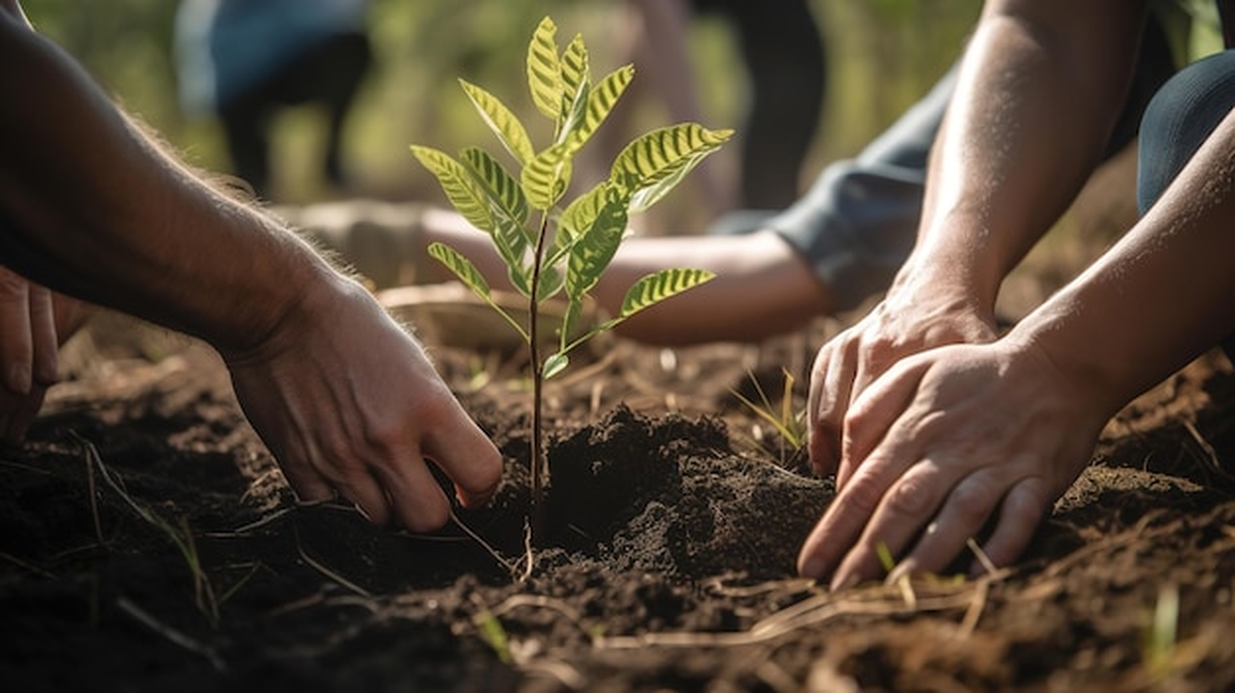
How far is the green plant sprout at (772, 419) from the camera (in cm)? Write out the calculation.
Endpoints: (747, 372), (804, 451)
Real span ≈ 14.4 cm
Apparent span = √((804 − 747)² + (451 − 372)²) = 97 px
Focal length ≈ 1190 px
Depth = focal length × real span / apparent span = 1190 × 14.4 / 97 = 176.7 cm
